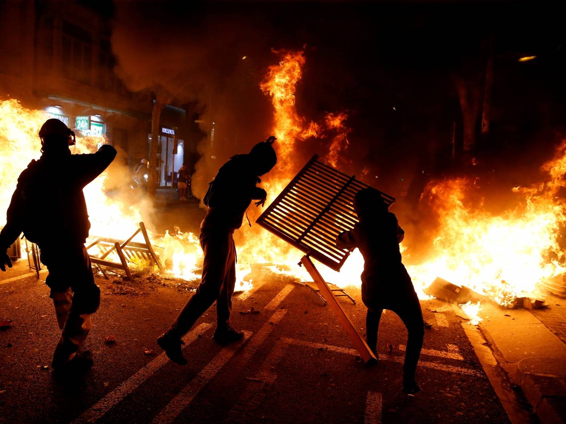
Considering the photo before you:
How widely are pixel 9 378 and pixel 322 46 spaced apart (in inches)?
331

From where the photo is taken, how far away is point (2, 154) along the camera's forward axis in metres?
8.66

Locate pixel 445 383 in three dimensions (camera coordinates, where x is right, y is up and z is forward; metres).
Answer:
(1.54, -1.63, 3.49)

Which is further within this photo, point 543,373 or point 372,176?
point 372,176

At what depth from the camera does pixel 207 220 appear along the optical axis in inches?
146

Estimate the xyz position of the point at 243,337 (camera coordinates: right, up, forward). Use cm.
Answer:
(-45, -145, 424)

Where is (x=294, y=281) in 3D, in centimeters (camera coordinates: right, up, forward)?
(20, -124, 658)

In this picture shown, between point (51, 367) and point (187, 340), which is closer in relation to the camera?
point (51, 367)

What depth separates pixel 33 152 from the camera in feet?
29.4

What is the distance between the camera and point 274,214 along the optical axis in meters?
3.87

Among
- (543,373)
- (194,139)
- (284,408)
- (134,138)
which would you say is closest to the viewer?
(284,408)

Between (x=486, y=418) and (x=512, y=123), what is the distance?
27.6 ft

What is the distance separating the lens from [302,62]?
860 centimetres

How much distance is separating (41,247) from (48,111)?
16.8m

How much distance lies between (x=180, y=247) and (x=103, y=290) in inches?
78.7

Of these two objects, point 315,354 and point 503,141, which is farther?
point 503,141

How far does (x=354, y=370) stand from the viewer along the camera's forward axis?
11.9ft

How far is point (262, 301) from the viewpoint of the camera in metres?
5.54

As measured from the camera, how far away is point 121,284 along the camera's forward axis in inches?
235

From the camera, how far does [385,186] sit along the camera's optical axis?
8869mm

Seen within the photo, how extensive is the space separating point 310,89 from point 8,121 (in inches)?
296

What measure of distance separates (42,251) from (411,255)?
6.83 metres

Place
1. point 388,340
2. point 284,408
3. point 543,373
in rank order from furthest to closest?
point 388,340 → point 543,373 → point 284,408
